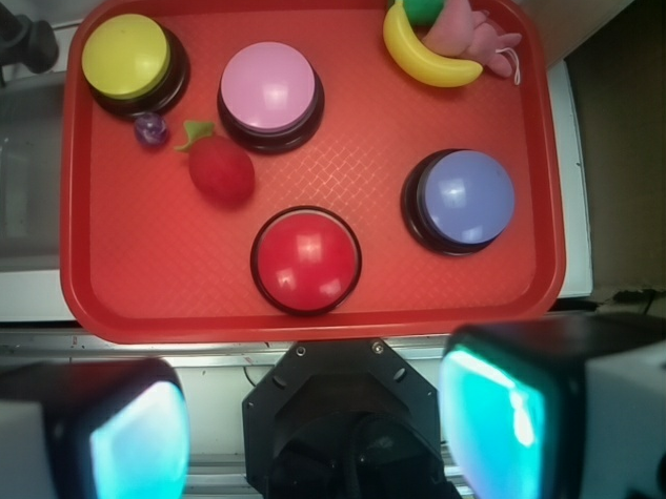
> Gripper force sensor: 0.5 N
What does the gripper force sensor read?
The gripper force sensor reads 0.5 N.
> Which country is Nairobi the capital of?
Kenya
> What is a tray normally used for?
Carrying or holding items
> how far apart the spot at pixel (235,157) and the red button seen at (304,258)
Answer in meters. Just the number.
0.088
> How far off is the red button seen at (304,258) from whoever took this picture? Answer in meters. Just the number.
0.242
> is the spot at pixel (624,110) closer than 0.13 m to the camera
Reply YES or NO.
NO
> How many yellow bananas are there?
There is one yellow banana.
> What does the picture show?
A red tray seen from above holds round push buttons in several colours, a toy banana and other small items, with parts of a gripper at the bottom.
